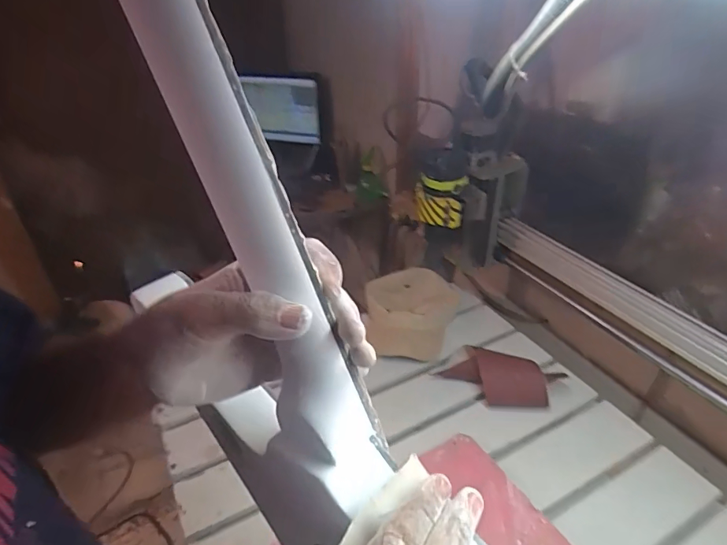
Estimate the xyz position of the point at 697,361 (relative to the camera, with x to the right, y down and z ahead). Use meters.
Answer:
(0.467, 0.124, 0.637)

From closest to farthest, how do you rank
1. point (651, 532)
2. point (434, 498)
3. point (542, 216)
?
point (434, 498) → point (651, 532) → point (542, 216)

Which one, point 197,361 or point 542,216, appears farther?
point 542,216

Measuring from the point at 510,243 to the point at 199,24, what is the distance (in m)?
0.753

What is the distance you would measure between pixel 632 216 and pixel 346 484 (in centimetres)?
108.8

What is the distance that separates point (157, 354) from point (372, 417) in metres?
0.126

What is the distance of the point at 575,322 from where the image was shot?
1027 millimetres

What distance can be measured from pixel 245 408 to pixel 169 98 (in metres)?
0.237

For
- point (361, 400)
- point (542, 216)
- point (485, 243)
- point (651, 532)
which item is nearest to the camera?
point (361, 400)

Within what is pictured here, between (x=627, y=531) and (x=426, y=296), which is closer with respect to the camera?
(x=627, y=531)

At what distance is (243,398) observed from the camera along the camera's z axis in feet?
1.171

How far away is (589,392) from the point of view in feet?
2.639

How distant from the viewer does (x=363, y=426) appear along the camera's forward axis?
263mm

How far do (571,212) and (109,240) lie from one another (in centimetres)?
149.0

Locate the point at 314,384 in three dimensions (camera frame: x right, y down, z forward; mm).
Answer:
(-27, 61, 249)

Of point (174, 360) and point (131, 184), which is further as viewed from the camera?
point (131, 184)

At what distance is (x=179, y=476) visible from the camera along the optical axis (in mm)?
690

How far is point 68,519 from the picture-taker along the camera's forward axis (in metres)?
0.309

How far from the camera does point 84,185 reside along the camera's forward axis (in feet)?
4.992

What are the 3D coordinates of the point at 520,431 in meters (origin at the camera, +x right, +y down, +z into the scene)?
(0.257, 0.262, 0.747)

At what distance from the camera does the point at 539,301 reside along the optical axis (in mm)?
1083

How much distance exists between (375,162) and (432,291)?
59.6 cm

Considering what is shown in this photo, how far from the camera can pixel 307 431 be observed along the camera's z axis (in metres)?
0.258
